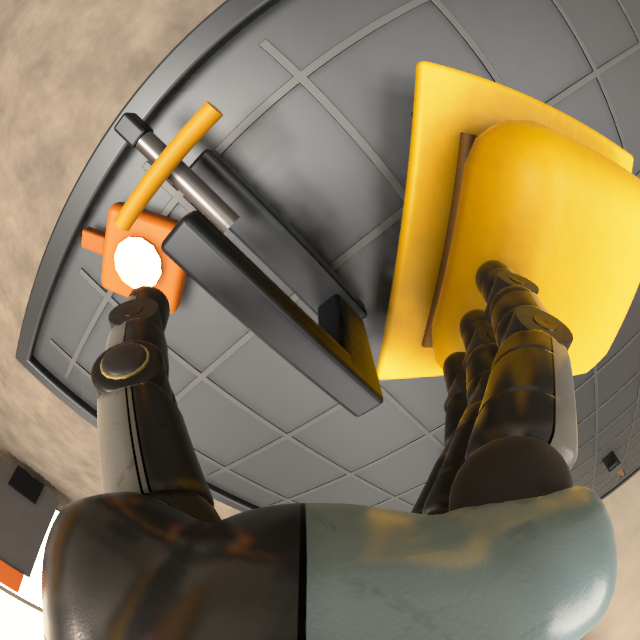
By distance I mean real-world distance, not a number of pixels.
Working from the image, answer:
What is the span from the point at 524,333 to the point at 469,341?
0.069 m

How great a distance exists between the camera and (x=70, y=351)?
1.047 feet

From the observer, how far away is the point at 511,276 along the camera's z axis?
11.9 centimetres

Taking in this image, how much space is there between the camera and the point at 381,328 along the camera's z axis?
1.017ft

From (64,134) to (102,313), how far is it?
1162 mm

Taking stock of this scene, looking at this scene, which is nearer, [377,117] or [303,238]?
[377,117]

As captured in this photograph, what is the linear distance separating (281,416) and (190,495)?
322 millimetres

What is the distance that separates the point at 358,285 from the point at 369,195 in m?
0.084

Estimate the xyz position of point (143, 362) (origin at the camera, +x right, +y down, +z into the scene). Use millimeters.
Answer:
(-60, 14, 93)

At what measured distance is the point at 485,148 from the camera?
150 millimetres

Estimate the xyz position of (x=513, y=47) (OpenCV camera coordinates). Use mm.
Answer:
(175, -247, 160)

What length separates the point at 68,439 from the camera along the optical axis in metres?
1.749

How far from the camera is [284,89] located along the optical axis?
19.2 cm

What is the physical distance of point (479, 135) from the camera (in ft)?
0.545

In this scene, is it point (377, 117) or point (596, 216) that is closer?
point (596, 216)

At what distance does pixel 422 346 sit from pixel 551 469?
0.238 meters

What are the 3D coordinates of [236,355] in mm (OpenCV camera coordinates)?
(-90, 38, 323)

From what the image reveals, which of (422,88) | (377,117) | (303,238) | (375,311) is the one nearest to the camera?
(422,88)

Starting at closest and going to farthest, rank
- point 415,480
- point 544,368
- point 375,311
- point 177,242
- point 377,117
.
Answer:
point 544,368 → point 177,242 → point 377,117 → point 375,311 → point 415,480

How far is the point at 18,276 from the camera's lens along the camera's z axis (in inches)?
41.51

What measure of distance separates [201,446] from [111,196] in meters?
0.357

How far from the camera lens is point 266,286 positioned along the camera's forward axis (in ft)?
0.498

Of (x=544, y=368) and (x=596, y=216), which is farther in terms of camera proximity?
(x=596, y=216)
